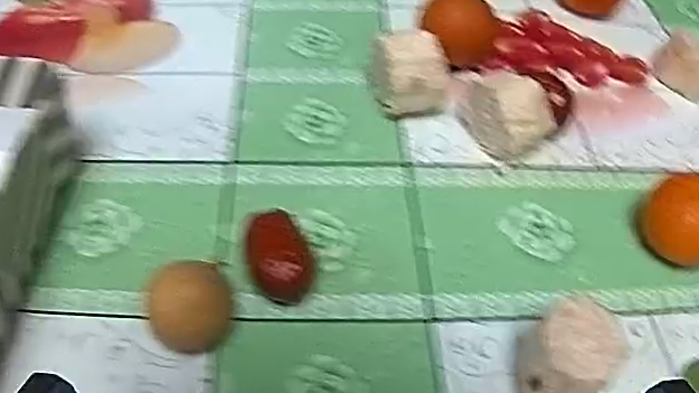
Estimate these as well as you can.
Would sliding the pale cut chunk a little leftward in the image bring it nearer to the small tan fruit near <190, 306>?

yes

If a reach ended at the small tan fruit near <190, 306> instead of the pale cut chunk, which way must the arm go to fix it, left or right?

right

